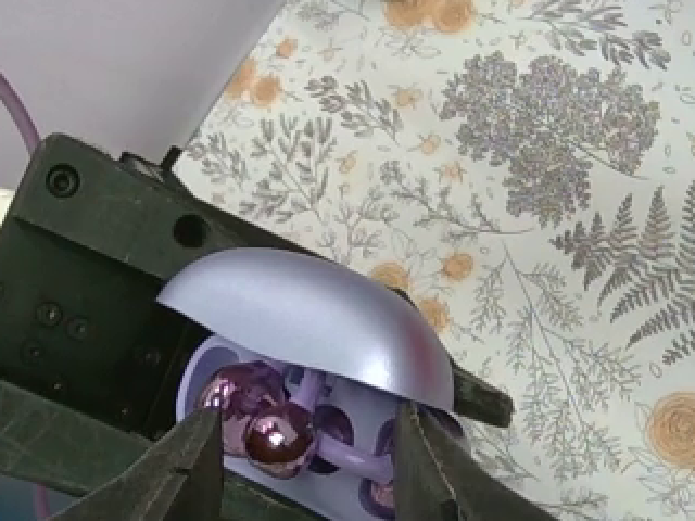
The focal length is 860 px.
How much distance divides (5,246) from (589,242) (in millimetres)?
385

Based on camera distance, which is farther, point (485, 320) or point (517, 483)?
point (485, 320)

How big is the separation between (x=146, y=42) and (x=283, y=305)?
0.64 meters

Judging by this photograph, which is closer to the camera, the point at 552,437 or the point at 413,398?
the point at 413,398

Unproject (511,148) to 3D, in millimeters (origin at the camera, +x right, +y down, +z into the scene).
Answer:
(106, -72, 564)

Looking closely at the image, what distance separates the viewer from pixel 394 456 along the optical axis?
0.15 meters

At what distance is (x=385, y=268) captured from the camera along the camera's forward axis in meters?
0.59

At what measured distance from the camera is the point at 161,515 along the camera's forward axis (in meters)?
0.09

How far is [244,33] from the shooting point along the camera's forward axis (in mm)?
786

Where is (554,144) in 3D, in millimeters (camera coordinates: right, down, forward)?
(130, -72, 546)

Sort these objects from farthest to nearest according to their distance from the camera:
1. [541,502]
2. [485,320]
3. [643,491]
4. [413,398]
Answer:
[485,320] → [541,502] → [643,491] → [413,398]

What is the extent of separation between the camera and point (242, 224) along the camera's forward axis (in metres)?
0.21

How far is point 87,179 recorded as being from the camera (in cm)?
19.7

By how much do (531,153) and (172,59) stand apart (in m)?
0.35

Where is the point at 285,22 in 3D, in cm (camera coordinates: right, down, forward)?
(-5.2, -19.6, 71.9)

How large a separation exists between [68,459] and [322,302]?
8.0cm

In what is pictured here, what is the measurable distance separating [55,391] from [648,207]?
0.39 meters

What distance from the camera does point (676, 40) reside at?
0.52 meters

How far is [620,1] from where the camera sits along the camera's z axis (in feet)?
1.80

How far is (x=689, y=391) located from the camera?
0.46m

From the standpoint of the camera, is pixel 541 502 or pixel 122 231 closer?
pixel 122 231

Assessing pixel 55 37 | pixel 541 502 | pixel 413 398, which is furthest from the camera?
pixel 55 37

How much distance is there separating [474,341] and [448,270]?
5.3 cm
